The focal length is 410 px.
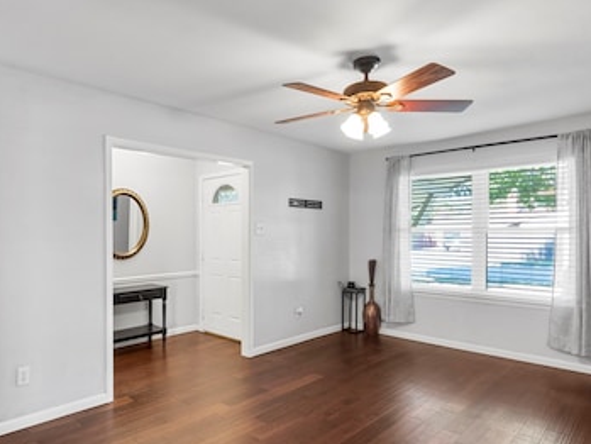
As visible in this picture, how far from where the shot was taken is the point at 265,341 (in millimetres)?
4782

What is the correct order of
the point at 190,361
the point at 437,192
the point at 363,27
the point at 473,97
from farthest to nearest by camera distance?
the point at 437,192 → the point at 190,361 → the point at 473,97 → the point at 363,27

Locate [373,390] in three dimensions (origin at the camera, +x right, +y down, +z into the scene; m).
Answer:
(0.66, 1.49, 3.70)

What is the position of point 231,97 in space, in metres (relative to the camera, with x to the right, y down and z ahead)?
(-0.58, -1.08, 3.51)

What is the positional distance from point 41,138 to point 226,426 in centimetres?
252

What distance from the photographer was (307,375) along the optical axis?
404 cm

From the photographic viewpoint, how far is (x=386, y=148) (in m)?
5.78

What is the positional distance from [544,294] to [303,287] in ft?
8.69

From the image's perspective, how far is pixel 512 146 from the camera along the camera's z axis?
4800 millimetres

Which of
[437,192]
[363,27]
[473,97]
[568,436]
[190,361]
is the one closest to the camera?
[363,27]

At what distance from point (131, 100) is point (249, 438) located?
284 cm

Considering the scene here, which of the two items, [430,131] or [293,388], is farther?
[430,131]

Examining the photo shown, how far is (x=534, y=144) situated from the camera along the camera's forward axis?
15.3 ft

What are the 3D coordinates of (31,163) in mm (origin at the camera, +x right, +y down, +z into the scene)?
(-1948, -428, 2834)

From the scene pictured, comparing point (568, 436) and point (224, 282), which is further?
point (224, 282)

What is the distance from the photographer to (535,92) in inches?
142

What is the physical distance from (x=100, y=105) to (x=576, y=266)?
4715mm

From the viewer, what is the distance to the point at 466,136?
5.10 meters

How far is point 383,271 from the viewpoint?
5741mm

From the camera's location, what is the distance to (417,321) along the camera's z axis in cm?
546

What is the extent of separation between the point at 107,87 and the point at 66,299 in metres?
1.72

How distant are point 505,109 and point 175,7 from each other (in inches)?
127

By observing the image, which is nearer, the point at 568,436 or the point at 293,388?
the point at 568,436
